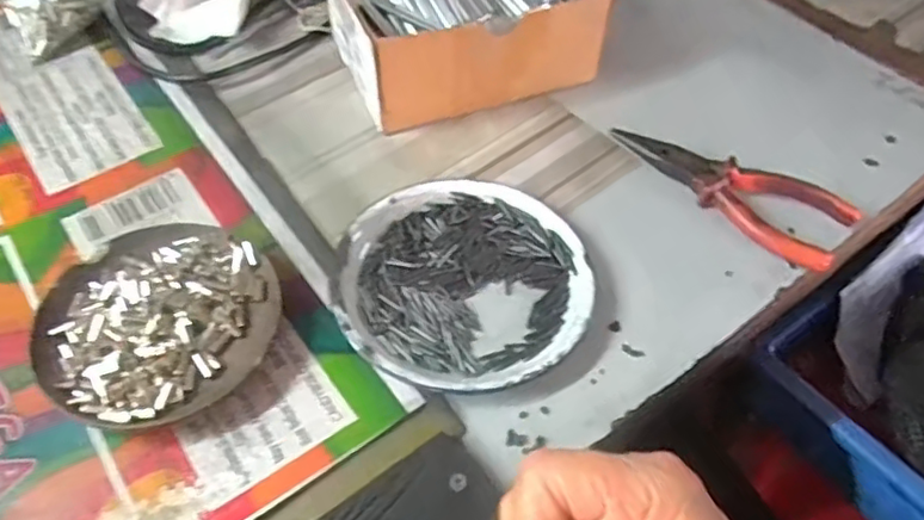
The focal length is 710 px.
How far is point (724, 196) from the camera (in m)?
0.42
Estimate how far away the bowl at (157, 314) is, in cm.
35.4
